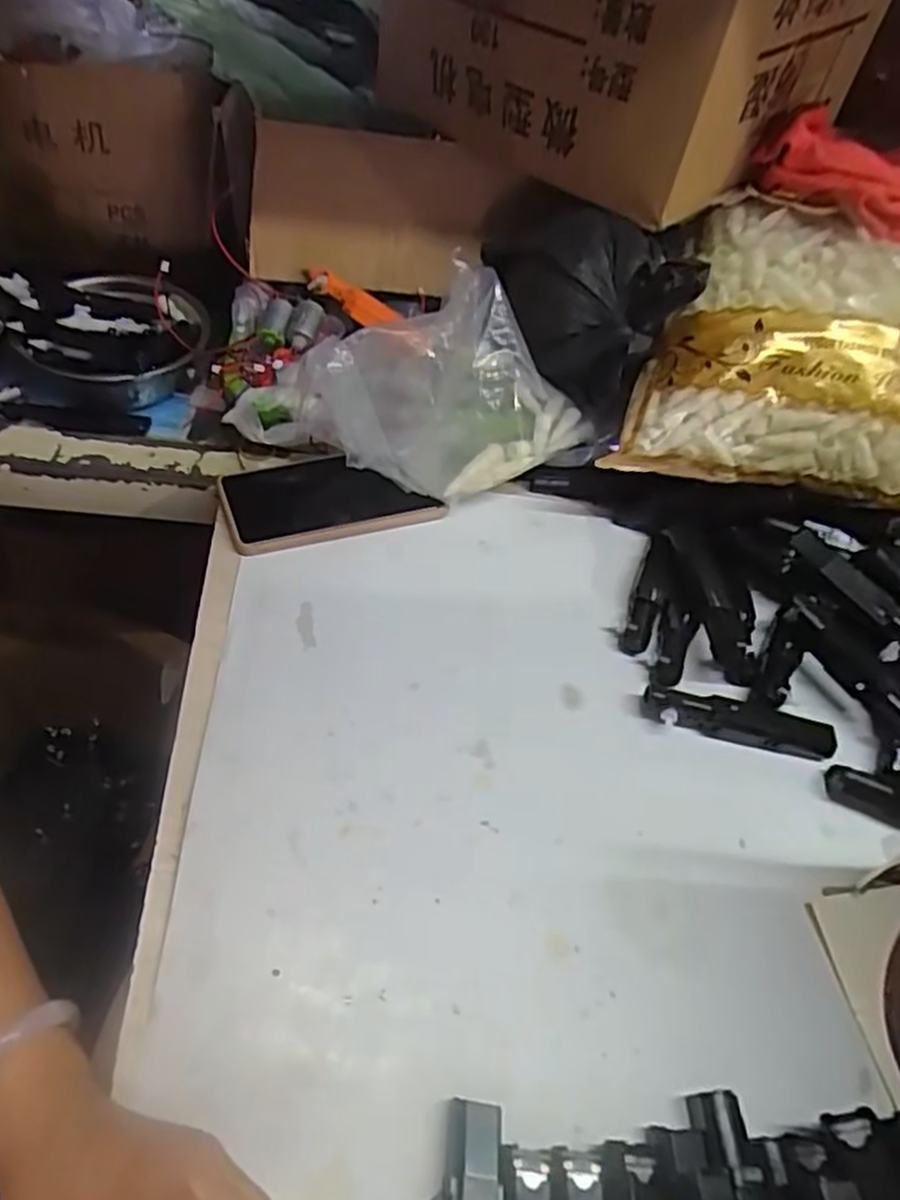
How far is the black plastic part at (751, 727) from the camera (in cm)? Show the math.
Endpoints: (641, 700), (836, 744)
True span ~ 12.9 cm
Span in pixels = sqrt((836 - 641)**2 + (744 - 700)**2) = 200 px
Focal length ~ 740 px
Distance from the camera = focal length * true span / span in pixels = 740 * 12.9 / 200 = 47.7 cm
